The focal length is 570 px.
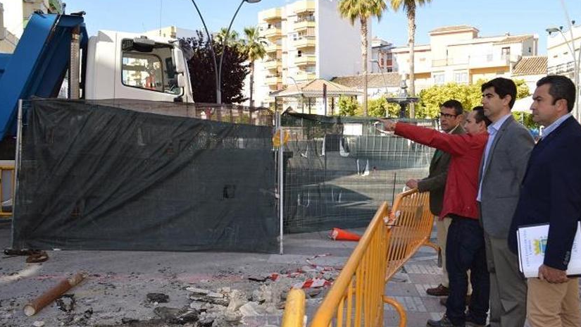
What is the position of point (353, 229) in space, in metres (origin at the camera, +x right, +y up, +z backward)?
(1.10, -1.15, -9.88)

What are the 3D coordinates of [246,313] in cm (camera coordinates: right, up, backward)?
(-40, -137, -514)

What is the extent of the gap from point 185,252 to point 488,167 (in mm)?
4787

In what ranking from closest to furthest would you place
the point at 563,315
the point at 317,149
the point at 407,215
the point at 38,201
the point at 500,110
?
the point at 563,315, the point at 500,110, the point at 407,215, the point at 38,201, the point at 317,149

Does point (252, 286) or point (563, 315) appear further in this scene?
point (252, 286)

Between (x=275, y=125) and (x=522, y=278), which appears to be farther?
(x=275, y=125)

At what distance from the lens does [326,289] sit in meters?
6.01

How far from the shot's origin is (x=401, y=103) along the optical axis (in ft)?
54.6

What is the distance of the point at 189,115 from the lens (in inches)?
307

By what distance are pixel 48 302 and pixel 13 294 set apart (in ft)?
2.38

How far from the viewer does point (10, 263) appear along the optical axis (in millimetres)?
7096

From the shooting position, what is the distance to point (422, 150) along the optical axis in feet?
37.4

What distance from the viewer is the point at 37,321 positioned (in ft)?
16.2

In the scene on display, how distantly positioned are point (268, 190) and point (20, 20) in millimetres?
42484

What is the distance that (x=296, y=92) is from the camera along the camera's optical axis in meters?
30.7

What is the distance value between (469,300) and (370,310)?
7.70 feet

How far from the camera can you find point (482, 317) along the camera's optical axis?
4686 mm

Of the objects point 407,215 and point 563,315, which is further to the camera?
point 407,215

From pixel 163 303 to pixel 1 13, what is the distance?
101 feet

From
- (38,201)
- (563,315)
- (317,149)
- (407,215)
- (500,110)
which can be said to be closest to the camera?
(563,315)

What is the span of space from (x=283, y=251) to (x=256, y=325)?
3079 millimetres

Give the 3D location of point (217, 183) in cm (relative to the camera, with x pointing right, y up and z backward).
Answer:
(-98, -27, -768)

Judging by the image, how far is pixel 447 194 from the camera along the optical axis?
4.65 metres
